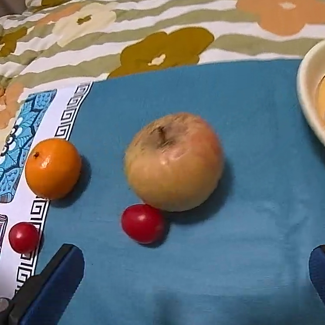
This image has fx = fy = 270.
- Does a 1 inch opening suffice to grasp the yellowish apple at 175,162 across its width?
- No
